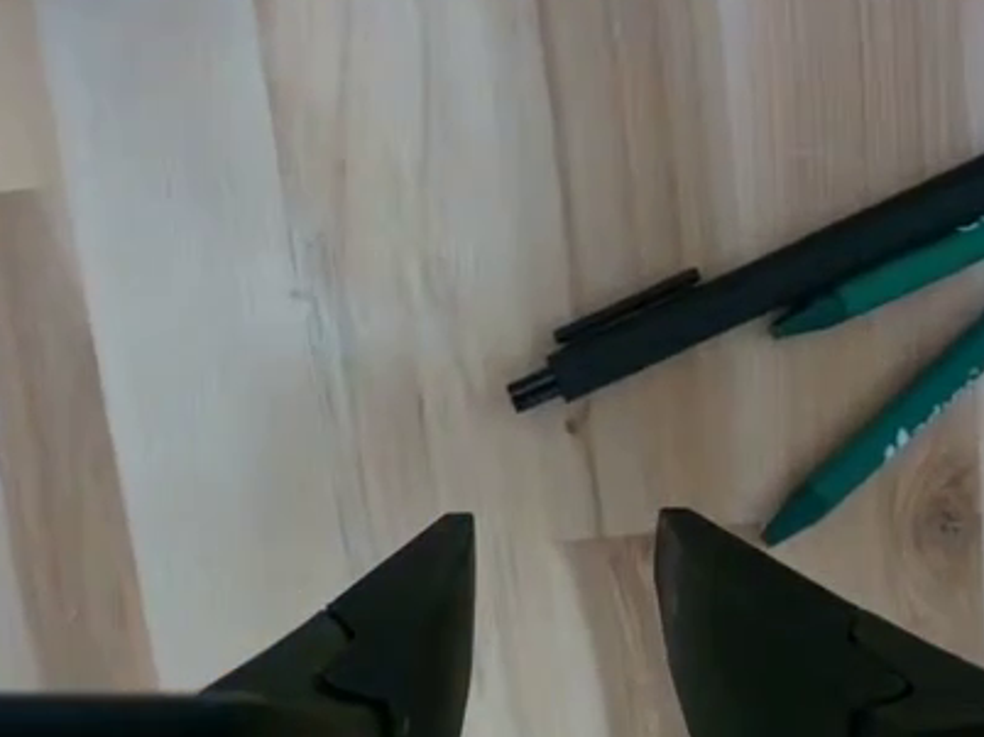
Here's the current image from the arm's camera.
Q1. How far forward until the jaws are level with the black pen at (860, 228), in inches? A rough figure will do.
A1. 2 inches.

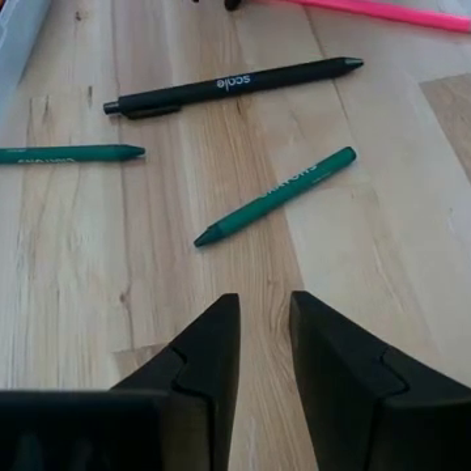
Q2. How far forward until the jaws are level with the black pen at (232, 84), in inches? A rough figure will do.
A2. 6 inches.

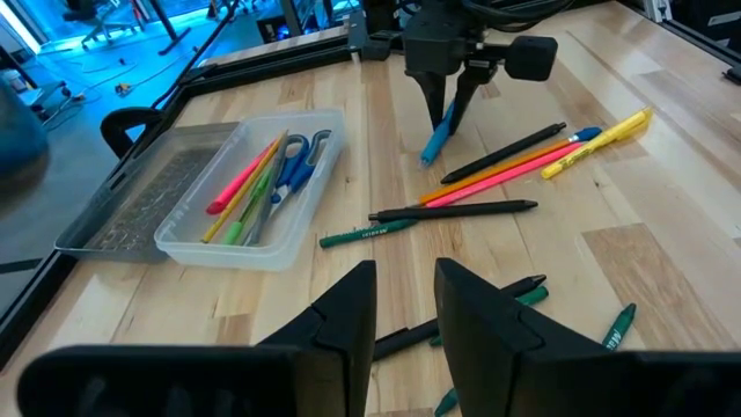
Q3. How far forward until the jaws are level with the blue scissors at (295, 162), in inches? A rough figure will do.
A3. 12 inches.

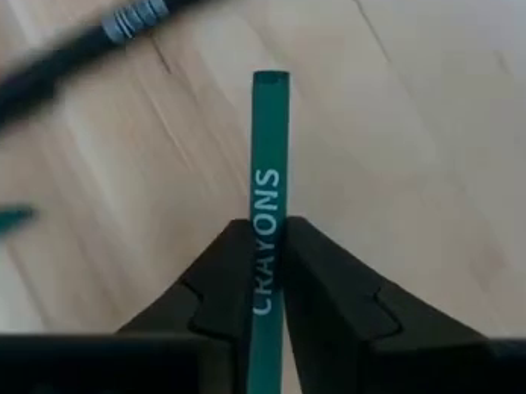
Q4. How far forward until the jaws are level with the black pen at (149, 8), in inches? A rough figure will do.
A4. 2 inches.

